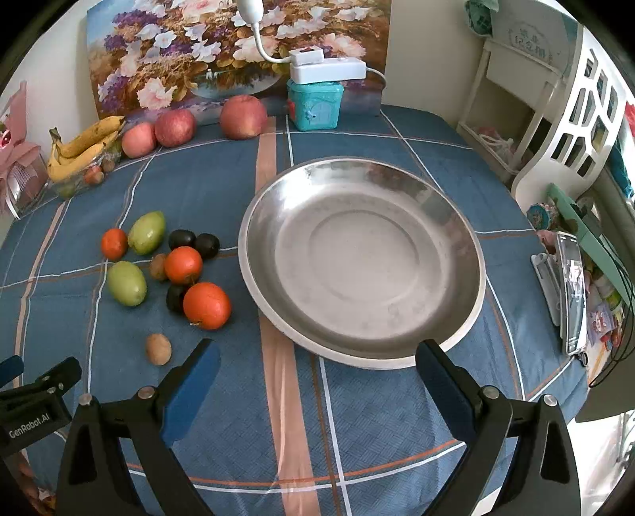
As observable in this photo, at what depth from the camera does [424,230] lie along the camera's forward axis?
255mm

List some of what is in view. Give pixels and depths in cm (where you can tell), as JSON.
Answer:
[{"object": "painting", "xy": [222, 52]}, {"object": "steel plate", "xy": [472, 254], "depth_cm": 20.9}, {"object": "teal box", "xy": [314, 105], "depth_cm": 31.7}]

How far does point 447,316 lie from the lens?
7.60 inches

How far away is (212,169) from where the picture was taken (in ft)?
0.95

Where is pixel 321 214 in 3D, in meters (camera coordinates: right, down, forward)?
(0.005, -0.062, 0.259)

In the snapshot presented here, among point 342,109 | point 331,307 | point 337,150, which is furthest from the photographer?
point 342,109

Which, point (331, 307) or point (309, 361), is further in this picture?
point (331, 307)

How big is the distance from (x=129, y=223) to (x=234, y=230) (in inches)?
6.25

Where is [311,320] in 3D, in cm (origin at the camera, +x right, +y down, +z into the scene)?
(-0.4, 3.9, 19.8)

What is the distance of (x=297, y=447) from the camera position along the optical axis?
5.76 inches

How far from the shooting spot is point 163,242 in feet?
0.75

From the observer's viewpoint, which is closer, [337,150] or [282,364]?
[282,364]

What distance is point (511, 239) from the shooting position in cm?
26.8

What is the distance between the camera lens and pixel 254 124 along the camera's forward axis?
1.032 ft

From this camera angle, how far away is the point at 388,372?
17.9cm

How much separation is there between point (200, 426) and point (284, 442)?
6.8 centimetres

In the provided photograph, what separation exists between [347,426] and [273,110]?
490mm

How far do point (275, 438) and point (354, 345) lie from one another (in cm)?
9.6
